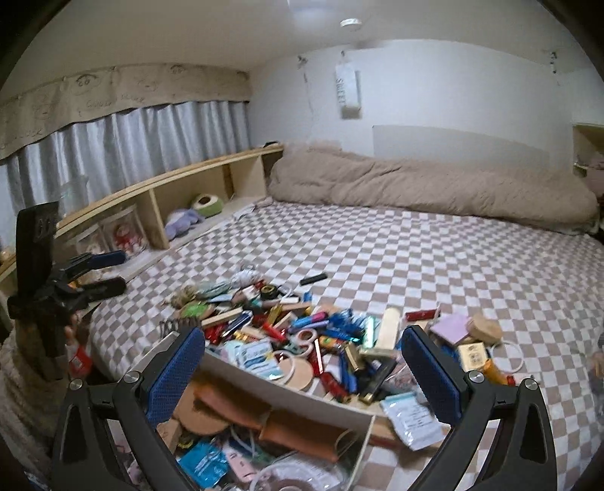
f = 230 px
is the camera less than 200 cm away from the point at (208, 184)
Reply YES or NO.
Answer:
YES
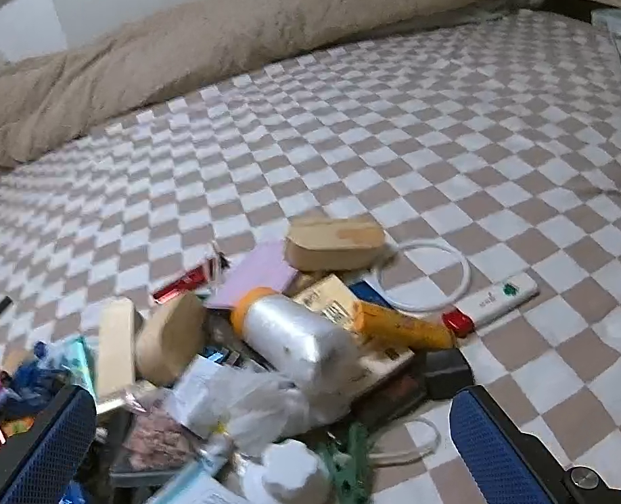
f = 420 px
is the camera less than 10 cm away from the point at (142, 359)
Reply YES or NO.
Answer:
NO
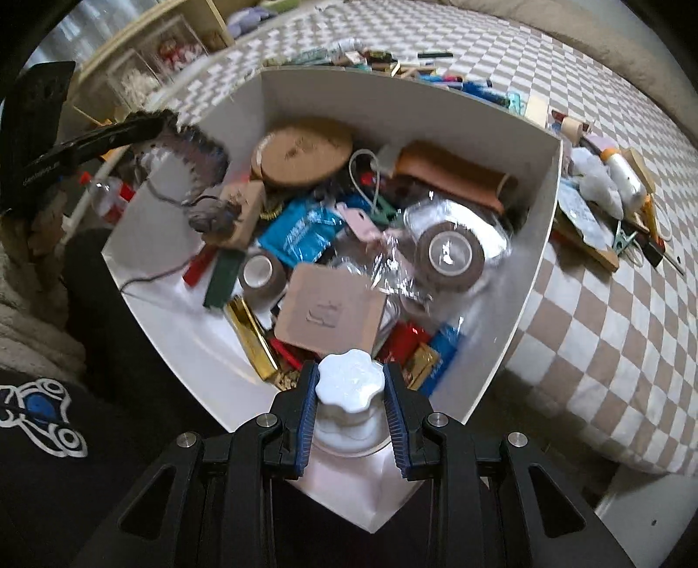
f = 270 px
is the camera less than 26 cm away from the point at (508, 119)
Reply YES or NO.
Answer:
YES
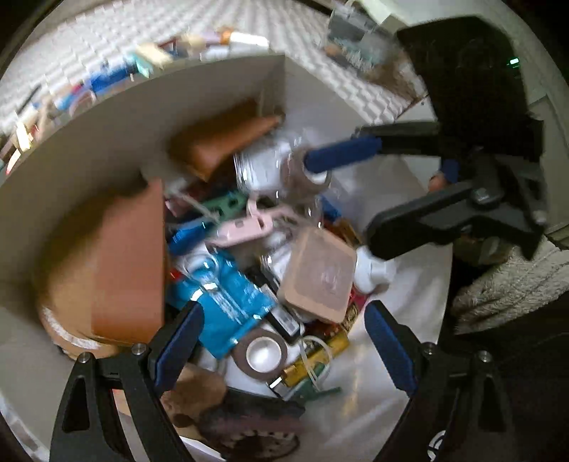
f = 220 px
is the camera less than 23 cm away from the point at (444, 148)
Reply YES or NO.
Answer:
YES
